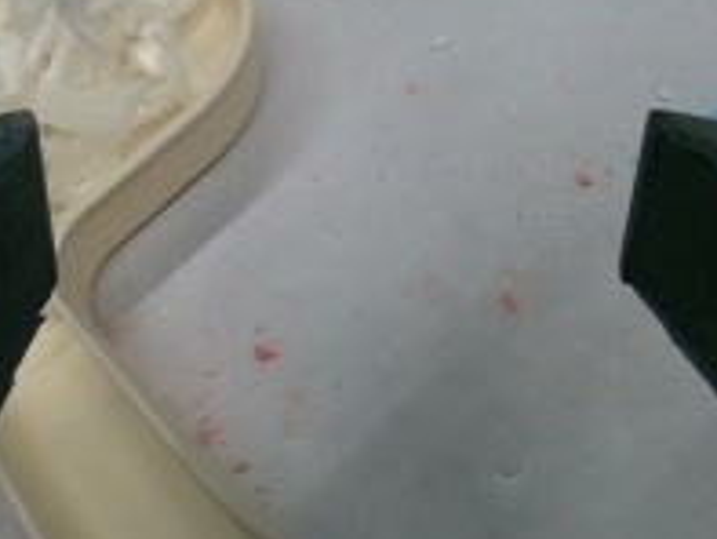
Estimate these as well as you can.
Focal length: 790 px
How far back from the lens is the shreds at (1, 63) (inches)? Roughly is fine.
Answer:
The shreds at (1, 63) sits about 6 inches away.
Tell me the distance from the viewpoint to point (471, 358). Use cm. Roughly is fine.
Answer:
Looks like 14 centimeters.
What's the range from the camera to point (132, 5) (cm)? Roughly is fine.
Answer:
About 17 centimeters from the camera.
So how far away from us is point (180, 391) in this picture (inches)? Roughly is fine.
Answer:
Looks like 6 inches.
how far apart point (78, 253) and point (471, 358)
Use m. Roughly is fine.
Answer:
Straight line: 0.08 meters.
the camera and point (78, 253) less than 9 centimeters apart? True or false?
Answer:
False.
